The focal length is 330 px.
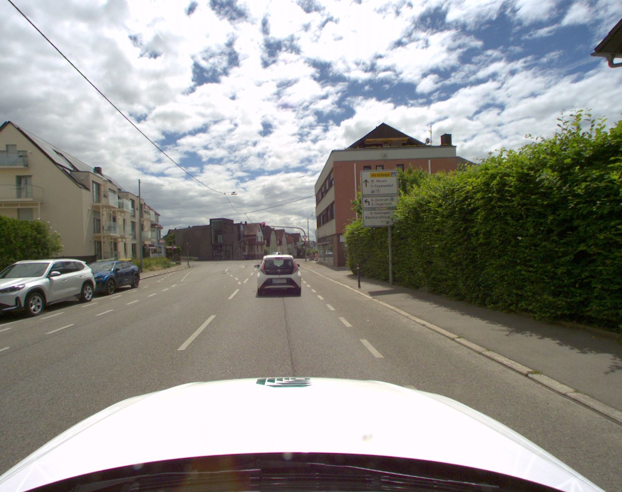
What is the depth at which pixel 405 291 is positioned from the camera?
11.6 metres

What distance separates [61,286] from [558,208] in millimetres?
12987

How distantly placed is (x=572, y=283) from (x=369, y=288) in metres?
7.71

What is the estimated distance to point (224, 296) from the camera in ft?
37.6

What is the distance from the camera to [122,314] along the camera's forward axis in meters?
8.36

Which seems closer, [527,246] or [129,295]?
[527,246]

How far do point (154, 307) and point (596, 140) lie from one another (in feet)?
34.0

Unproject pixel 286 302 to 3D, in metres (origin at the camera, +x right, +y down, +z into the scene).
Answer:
(-0.79, 1.68, 9.85)

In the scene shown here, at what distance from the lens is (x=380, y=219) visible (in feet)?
44.9

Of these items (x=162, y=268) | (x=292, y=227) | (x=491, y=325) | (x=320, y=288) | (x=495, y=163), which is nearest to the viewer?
(x=491, y=325)

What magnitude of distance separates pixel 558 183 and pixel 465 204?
8.23 ft

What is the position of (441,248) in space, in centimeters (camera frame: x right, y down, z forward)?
(349, 9, 944)

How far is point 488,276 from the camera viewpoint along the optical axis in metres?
7.98

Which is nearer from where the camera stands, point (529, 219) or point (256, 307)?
point (529, 219)

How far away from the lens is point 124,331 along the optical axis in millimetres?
6448

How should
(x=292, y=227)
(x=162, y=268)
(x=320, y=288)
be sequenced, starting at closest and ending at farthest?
1. (x=320, y=288)
2. (x=162, y=268)
3. (x=292, y=227)

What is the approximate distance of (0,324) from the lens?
784cm

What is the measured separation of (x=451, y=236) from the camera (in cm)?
880

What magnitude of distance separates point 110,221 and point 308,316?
108ft

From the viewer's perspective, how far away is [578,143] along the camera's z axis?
5.70m

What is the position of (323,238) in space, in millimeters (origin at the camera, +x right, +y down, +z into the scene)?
(1316, -880, 39999)

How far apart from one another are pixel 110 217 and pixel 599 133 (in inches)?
1476

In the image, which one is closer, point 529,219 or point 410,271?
point 529,219
